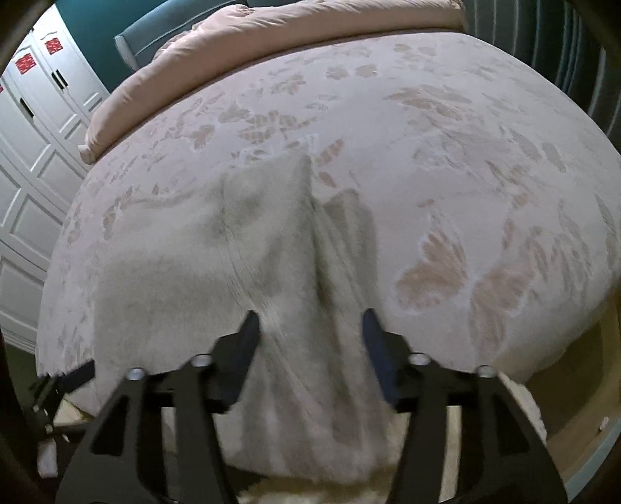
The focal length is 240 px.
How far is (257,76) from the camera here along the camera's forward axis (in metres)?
0.48

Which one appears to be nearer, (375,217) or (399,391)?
(399,391)

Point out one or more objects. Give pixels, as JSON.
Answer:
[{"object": "white wardrobe doors", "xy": [58, 93]}]

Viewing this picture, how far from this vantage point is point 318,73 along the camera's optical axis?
409mm

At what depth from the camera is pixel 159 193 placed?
12.71 inches

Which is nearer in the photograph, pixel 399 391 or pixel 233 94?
pixel 399 391

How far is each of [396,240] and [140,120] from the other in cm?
93.1

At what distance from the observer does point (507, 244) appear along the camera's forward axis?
16.2 centimetres

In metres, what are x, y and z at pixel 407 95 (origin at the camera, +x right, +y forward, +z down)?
(0.158, 0.300, -0.257)

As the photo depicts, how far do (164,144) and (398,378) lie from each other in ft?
1.89

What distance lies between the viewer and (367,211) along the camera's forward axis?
8.44 inches

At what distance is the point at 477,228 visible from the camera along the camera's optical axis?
0.582 feet

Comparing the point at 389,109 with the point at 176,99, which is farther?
the point at 176,99

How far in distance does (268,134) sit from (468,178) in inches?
10.58

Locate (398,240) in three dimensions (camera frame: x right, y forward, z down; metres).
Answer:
(0.075, 0.194, -0.011)

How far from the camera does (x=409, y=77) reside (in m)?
0.34

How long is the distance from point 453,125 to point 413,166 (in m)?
0.12

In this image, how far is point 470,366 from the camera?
0.442 ft
